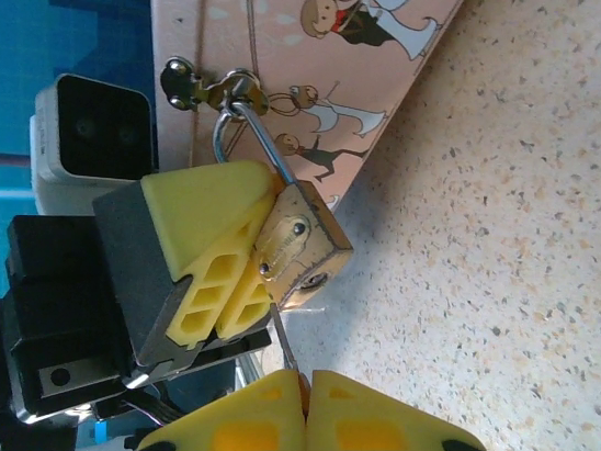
Question: Which sits in front relative to the camera, the brass padlock @ (302, 247) or pixel (151, 169)?
Answer: the brass padlock @ (302, 247)

Question: Distance between the pink tin @ (278, 33) and the brass padlock @ (302, 247) please
[cm]
Answer: roughly 7.0cm

Question: Which is further off, pixel (516, 142) or pixel (260, 148)?
Answer: pixel (260, 148)

Question: 9cm: is the pink tin @ (278, 33) farther than that from the camera? Return a boolean.
Answer: true

Question: Say how far pixel (437, 99) is from pixel (260, 148). [cm]
Answer: roughly 8.5cm

Question: How far from the camera would you say pixel (587, 317) is, in cm?
Answer: roughly 12.0cm

Question: What distance is pixel (534, 288) from the camera at, in cm?
Answer: roughly 13.8cm

Question: Estimate the distance from the camera to pixel (437, 99). [cm]
Answer: roughly 19.4cm

